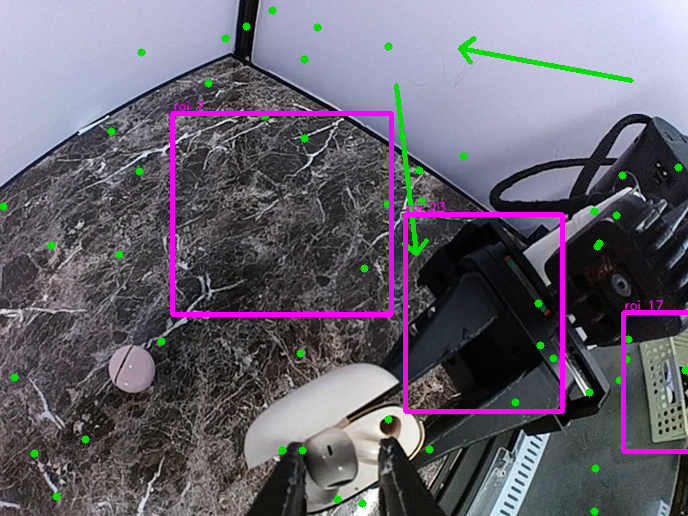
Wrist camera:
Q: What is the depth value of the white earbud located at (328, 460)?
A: 8.9 cm.
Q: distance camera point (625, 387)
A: 46.3 cm.
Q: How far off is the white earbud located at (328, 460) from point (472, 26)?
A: 59.6 cm.
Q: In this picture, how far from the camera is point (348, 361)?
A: 40.0 cm.
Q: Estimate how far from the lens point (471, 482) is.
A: 35.3 cm.
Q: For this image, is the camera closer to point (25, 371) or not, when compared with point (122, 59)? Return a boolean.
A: True
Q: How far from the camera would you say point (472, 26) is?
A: 46.2 cm.
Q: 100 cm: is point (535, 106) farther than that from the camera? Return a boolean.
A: False
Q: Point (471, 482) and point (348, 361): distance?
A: 20.7 cm.
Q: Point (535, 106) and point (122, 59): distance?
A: 68.4 cm.
